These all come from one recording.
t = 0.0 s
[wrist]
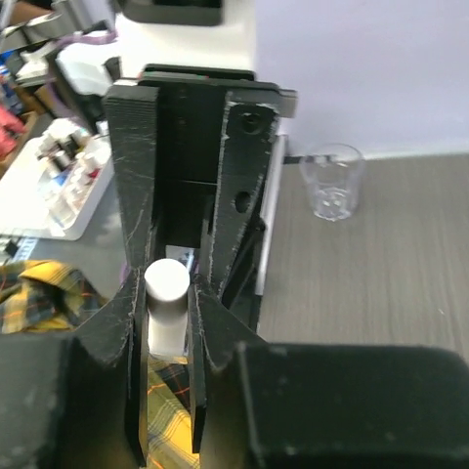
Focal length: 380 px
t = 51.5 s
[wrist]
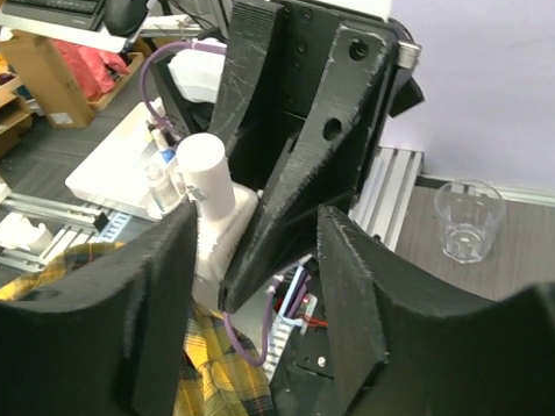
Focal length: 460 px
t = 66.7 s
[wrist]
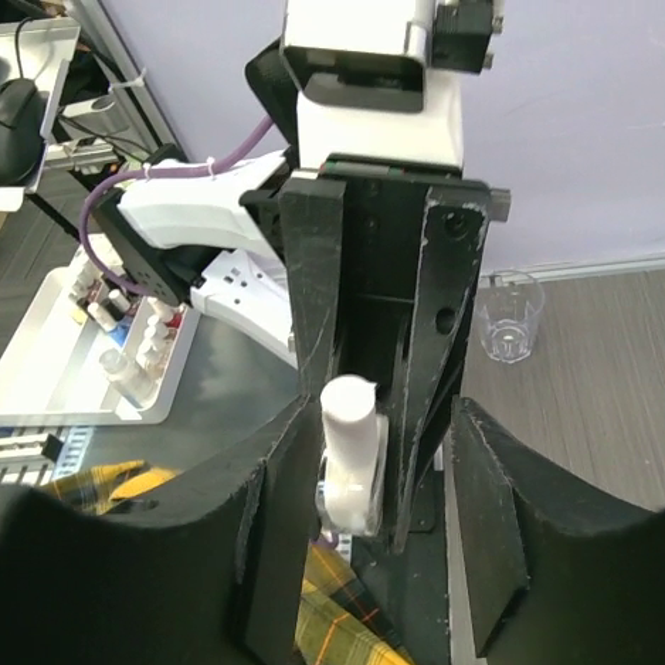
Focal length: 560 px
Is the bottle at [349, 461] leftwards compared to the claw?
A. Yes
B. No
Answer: A.
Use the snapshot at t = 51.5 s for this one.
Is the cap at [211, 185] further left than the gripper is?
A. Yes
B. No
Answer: A.
